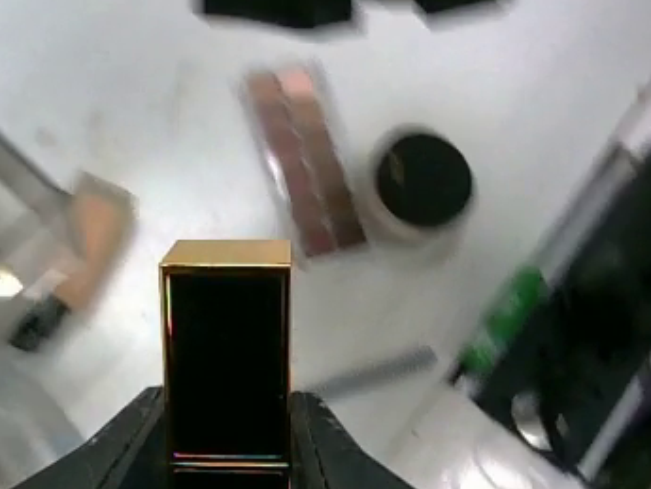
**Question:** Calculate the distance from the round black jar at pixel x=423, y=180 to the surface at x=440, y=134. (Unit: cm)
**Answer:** 5.4 centimetres

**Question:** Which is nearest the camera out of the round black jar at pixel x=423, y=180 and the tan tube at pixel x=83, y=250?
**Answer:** The tan tube

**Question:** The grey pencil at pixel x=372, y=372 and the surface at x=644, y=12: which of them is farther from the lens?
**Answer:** The surface at x=644, y=12

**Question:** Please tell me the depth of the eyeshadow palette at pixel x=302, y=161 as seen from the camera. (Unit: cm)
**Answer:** 46.5 centimetres

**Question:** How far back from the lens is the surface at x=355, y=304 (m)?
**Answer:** 0.437 metres

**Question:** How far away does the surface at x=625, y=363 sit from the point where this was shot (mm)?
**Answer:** 440 millimetres

